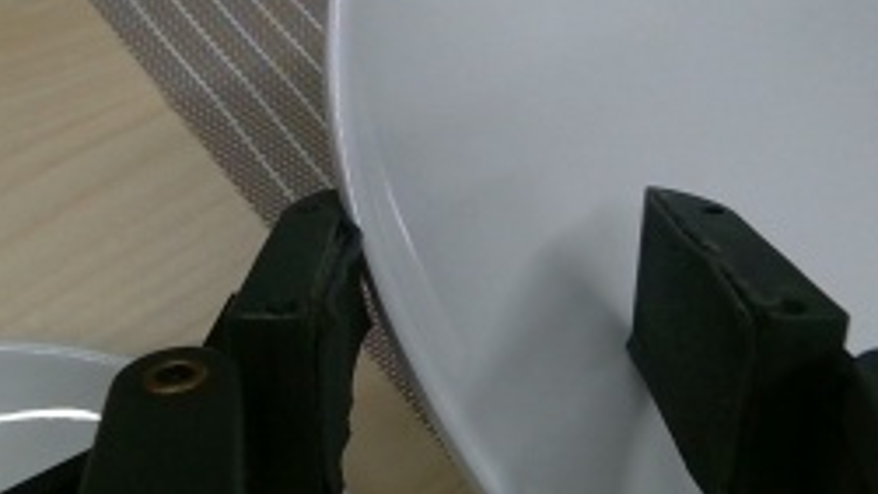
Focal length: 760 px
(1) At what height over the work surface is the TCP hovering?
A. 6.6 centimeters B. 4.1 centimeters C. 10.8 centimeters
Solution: C.
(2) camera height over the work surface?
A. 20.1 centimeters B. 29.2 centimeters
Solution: A.
